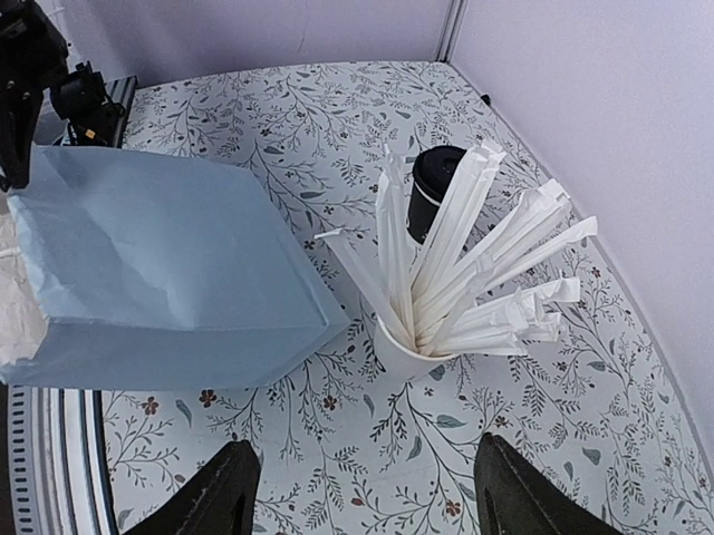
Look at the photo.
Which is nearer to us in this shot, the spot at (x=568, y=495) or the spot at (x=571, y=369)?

the spot at (x=568, y=495)

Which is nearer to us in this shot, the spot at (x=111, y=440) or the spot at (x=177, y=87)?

the spot at (x=111, y=440)

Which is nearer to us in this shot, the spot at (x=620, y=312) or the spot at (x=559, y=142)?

the spot at (x=620, y=312)

